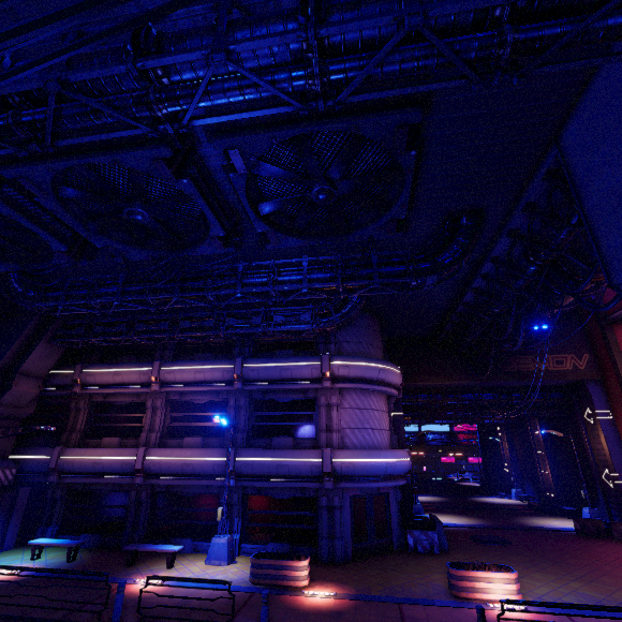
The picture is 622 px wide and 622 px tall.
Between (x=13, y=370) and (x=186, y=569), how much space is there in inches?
526

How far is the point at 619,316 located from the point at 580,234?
14894 mm

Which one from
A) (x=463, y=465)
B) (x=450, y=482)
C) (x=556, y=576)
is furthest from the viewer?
(x=463, y=465)

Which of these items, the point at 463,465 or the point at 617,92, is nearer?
the point at 617,92

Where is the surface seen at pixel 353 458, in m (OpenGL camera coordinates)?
(2.01, -7.03, -16.56)

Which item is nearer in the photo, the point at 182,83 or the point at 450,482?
the point at 182,83

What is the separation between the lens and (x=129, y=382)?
65.3 ft

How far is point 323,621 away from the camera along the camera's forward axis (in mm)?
10309

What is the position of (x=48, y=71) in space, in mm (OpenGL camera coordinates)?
(-4110, 3755, -5237)

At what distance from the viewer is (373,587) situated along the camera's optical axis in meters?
12.9

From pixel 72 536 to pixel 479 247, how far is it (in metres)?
24.7

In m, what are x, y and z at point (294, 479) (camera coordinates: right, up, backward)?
(-0.82, -8.21, -16.84)

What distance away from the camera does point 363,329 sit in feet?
66.6

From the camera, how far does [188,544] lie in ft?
55.5

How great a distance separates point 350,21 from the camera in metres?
4.20

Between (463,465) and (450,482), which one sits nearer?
(450,482)

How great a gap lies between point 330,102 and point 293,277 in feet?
25.5

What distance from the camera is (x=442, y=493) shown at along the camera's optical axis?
135ft

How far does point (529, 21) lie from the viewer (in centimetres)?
462

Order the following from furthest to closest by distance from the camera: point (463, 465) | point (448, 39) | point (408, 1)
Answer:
1. point (463, 465)
2. point (448, 39)
3. point (408, 1)

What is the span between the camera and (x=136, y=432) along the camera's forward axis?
19.7 metres

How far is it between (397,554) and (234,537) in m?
7.91

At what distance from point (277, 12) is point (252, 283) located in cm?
882
